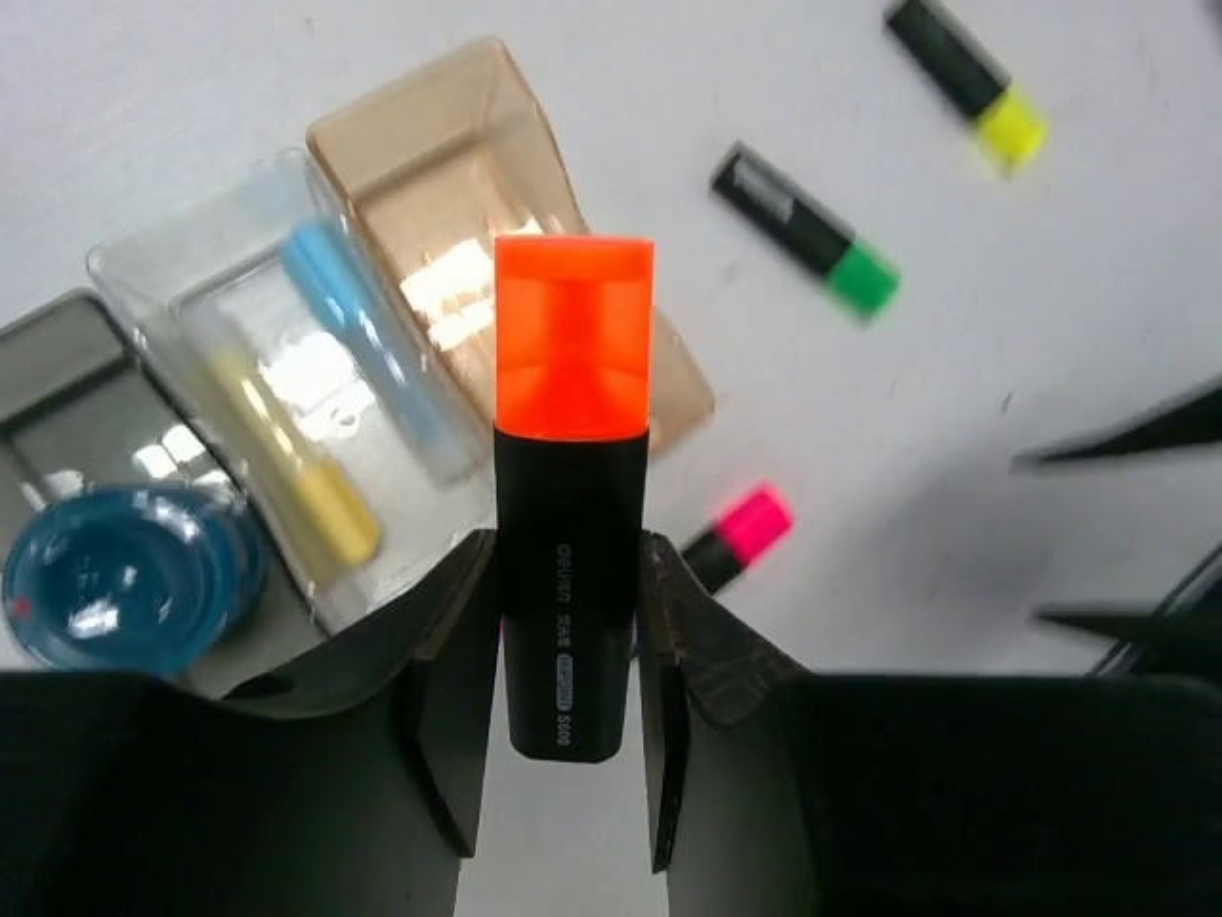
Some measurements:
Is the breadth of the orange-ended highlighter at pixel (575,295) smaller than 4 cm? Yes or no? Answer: yes
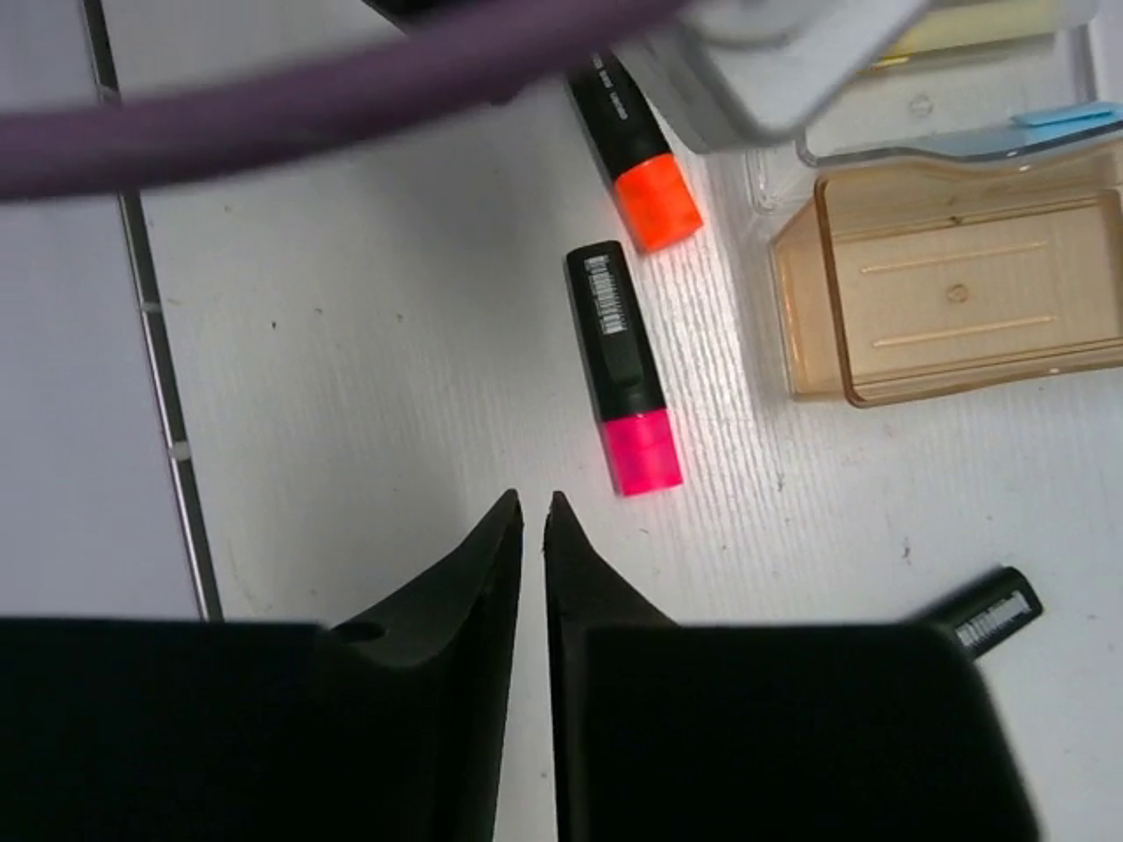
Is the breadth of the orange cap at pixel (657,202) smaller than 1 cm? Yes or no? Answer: no
